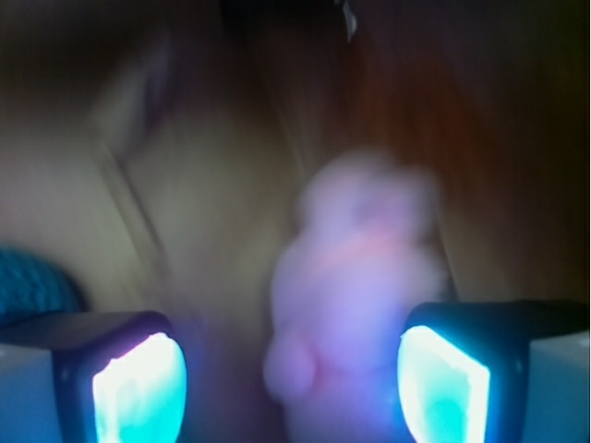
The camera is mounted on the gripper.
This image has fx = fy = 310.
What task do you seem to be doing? I may be reaching for the pale, rounded object, but the view is too blurry to be sure.
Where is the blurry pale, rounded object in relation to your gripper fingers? Between and beyond them
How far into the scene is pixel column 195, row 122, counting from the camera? 8.9 cm
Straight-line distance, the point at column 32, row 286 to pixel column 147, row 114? 5.5 cm
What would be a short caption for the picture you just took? Blurry pale object between glowing gripper fingers
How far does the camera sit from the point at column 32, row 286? 7.3 cm
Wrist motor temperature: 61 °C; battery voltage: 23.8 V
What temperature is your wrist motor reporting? My wrist motor is reporting 61 °C.
